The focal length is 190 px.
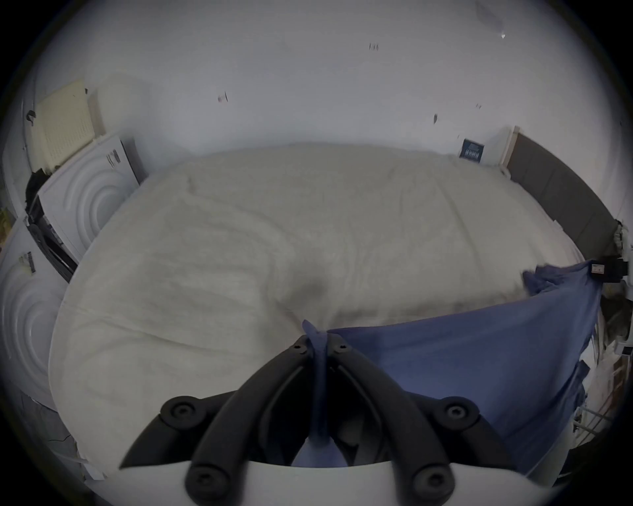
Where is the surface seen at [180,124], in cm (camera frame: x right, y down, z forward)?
(-66.5, -63.3, 61.3)

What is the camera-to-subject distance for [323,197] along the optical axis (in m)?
0.395

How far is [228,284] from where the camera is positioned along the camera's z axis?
0.254m

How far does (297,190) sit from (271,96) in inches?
22.07

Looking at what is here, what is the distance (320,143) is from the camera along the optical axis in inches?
27.69

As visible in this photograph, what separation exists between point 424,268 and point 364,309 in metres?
0.125

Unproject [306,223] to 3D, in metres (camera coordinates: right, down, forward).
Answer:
(-0.019, -0.055, 0.337)

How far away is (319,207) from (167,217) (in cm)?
38.2

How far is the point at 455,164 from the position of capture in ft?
2.083

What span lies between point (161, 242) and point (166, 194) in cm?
25.8

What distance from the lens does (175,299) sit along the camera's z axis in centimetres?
23.4

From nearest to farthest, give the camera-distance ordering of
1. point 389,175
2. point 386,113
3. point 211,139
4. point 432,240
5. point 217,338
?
point 217,338 < point 432,240 < point 389,175 < point 386,113 < point 211,139

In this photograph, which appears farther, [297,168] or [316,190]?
[297,168]

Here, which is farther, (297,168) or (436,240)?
(297,168)

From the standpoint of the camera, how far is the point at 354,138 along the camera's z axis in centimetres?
73.7

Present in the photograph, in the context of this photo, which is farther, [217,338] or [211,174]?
[211,174]

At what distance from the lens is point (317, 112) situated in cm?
65.3

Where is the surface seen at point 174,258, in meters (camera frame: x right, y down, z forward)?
(-0.265, 0.009, 0.286)

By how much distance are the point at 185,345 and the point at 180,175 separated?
0.650m

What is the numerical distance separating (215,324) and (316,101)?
0.844 meters

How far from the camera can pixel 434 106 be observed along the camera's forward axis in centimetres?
58.3

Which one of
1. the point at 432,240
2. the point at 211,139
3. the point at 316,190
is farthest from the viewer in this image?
the point at 211,139

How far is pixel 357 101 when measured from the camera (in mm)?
614
